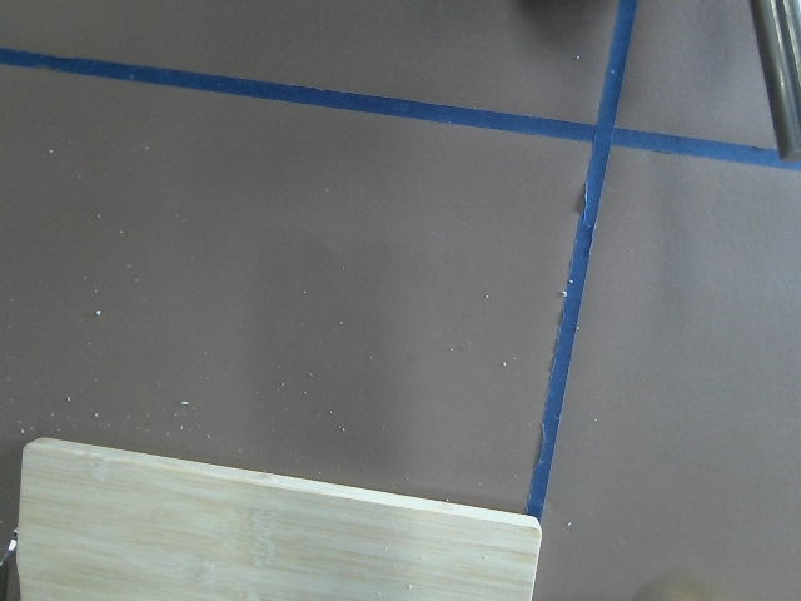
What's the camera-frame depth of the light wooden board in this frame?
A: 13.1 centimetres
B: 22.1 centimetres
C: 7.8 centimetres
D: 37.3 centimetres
D
